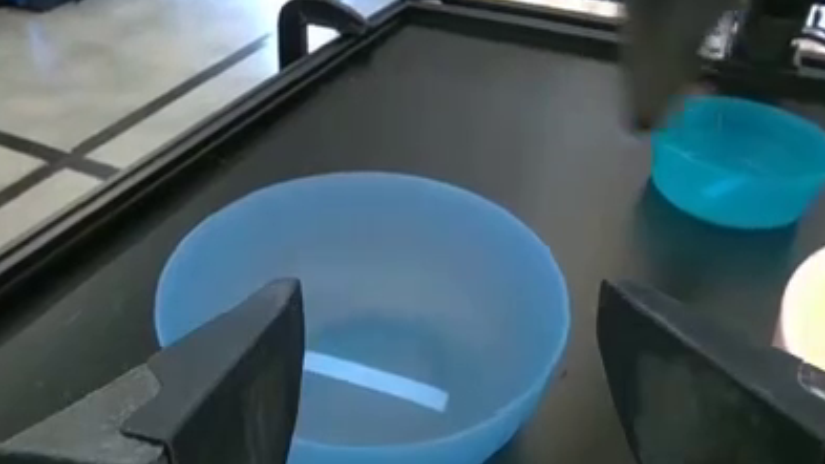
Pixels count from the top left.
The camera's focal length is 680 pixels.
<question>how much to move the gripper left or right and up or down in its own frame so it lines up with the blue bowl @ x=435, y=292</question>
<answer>right by 0.013m; down by 0.114m</answer>
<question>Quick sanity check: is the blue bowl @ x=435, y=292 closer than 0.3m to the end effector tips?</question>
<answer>yes</answer>
